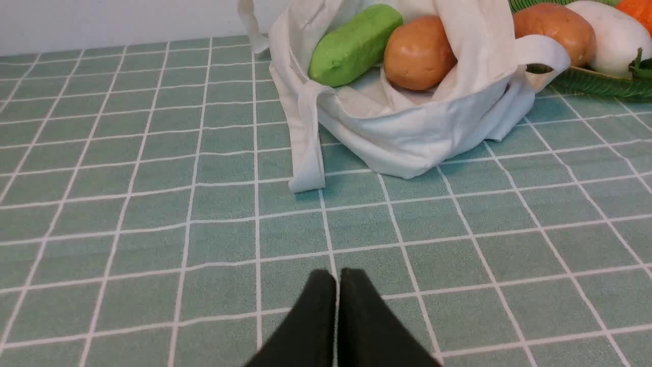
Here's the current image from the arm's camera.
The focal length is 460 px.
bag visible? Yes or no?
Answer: yes
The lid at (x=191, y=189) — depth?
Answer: I can't spot any lid.
